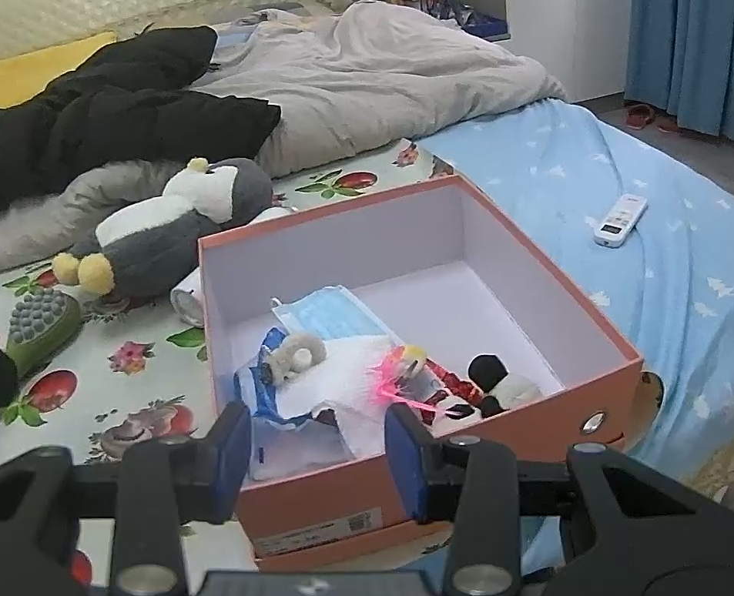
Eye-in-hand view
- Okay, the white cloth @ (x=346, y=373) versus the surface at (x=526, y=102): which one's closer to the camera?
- The white cloth @ (x=346, y=373).
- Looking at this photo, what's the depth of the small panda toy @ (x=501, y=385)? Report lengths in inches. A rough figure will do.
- 19 inches.
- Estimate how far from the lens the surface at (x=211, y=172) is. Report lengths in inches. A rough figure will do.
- 30 inches.
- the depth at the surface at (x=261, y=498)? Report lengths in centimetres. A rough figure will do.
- 34 centimetres.
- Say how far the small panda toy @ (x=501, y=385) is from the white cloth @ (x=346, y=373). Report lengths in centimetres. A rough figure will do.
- 13 centimetres.
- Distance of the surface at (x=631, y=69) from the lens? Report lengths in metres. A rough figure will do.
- 2.29 metres.
